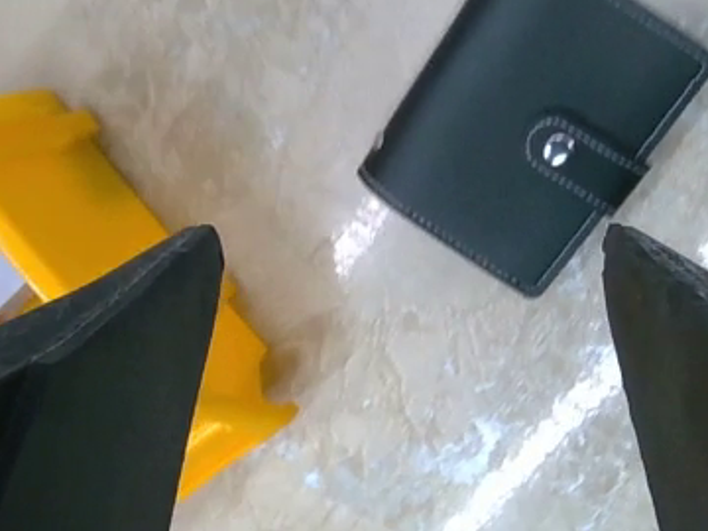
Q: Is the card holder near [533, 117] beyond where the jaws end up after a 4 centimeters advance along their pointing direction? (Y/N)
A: Y
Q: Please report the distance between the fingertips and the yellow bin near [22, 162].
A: Roughly 18.7 centimeters.
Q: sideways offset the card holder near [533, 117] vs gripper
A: Close to 4.0 centimeters to the right.
